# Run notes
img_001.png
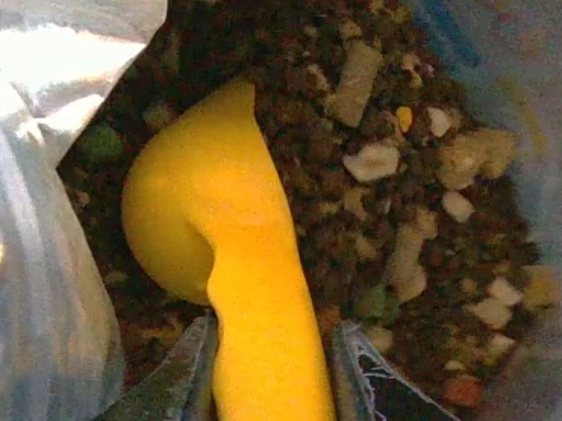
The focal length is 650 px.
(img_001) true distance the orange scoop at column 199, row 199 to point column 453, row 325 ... 131mm.
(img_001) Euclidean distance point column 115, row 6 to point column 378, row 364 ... 80mm.
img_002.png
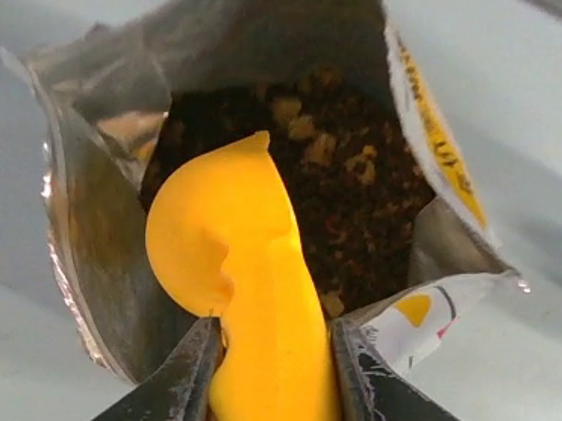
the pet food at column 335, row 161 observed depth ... 403mm.
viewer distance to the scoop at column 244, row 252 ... 138mm.
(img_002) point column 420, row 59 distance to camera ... 610mm.
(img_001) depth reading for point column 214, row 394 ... 98mm.
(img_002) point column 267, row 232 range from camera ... 144mm.
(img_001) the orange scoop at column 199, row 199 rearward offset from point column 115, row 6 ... 37mm.
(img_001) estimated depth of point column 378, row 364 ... 113mm.
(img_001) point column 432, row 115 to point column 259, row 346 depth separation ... 115mm.
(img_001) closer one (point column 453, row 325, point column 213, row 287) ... Point column 213, row 287.
